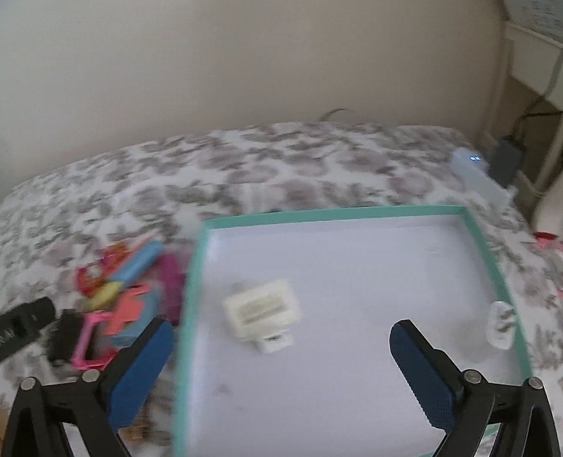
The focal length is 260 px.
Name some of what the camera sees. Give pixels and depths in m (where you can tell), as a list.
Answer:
- teal-rimmed tray [487, 258]: 0.211 m
- cream clip [262, 313]: 0.194 m
- clear case [500, 324]

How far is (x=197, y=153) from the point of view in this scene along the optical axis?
16.25 inches

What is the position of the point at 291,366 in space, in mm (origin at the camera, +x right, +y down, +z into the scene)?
(8, 109, 188)

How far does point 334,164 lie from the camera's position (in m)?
0.357

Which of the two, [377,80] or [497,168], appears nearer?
[497,168]

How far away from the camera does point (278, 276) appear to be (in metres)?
0.244

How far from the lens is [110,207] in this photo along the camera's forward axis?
1.137 ft

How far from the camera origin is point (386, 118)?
0.462 m

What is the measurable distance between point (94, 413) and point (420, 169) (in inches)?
16.39

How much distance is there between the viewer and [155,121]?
1.539 feet

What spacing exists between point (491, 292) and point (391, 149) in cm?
26.4

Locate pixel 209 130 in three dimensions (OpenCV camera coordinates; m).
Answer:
(-0.138, -0.190, 0.467)

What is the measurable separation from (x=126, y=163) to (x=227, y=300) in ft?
1.278

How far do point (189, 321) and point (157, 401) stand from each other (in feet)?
0.271

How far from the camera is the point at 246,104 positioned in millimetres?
455

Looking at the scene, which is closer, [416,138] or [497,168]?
[497,168]

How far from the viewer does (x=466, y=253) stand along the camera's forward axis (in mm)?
240
